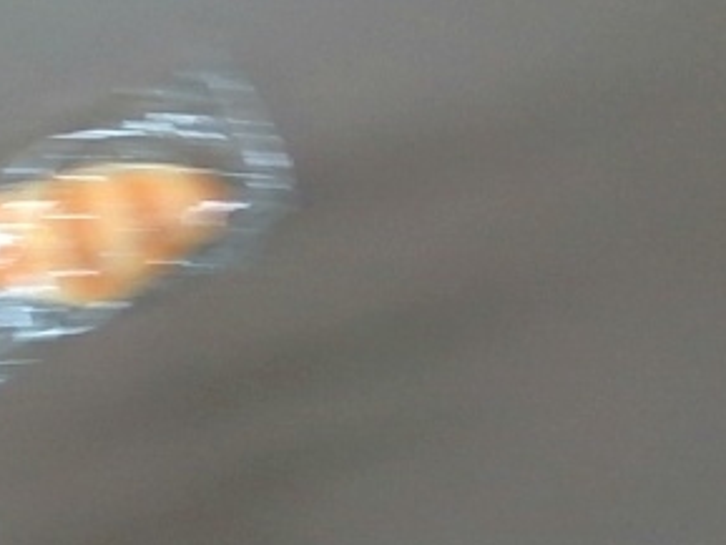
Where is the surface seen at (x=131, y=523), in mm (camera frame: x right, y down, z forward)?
(-122, 133, 498)

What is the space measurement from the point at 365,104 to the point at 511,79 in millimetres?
69

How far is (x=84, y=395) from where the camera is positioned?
18.74 inches

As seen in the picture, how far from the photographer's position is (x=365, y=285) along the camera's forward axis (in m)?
0.485

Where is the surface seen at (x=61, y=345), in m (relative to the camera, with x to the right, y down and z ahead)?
(-0.147, 0.036, 0.466)

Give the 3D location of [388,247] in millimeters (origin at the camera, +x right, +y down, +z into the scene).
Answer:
(11, -11, 482)

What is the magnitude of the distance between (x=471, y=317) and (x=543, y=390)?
59 millimetres

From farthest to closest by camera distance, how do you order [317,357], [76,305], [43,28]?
1. [317,357]
2. [76,305]
3. [43,28]

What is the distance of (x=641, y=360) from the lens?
52.1 cm

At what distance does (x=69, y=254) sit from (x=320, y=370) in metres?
0.136

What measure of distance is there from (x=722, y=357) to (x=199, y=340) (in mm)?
276

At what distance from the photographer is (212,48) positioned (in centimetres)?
44.5

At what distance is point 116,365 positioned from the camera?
1.557 ft

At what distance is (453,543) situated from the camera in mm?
532

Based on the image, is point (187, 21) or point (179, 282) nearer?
point (187, 21)

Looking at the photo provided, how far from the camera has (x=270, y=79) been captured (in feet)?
1.483

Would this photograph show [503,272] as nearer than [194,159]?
No

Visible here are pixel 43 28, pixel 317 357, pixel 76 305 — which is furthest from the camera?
pixel 317 357

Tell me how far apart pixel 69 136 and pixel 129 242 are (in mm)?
54

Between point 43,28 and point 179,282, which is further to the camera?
point 179,282

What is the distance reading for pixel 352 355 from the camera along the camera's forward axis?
0.494 meters

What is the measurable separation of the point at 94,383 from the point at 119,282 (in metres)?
0.056

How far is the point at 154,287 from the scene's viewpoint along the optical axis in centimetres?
46.5
